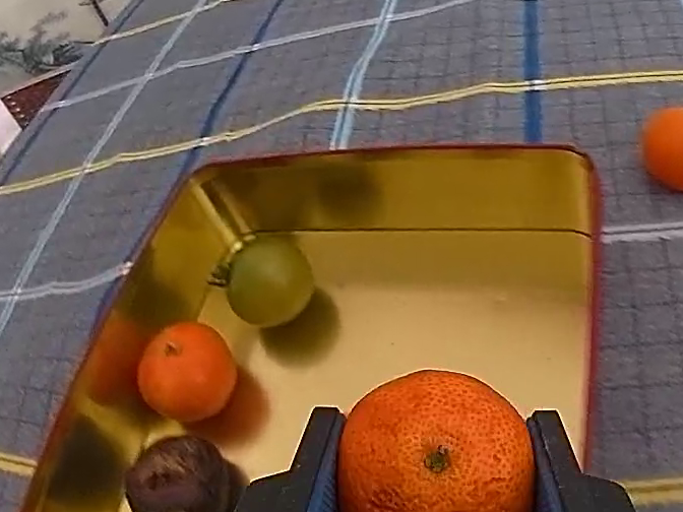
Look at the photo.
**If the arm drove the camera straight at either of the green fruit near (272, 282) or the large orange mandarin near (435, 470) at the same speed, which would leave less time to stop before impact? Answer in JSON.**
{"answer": "the large orange mandarin"}

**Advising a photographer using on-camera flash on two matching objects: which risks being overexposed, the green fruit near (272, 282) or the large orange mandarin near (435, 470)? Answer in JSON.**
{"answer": "the large orange mandarin"}

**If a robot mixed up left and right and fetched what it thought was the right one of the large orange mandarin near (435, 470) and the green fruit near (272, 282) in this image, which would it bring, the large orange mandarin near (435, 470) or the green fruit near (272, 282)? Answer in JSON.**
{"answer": "the green fruit"}

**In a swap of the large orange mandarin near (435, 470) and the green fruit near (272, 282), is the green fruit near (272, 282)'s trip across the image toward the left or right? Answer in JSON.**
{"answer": "right"}

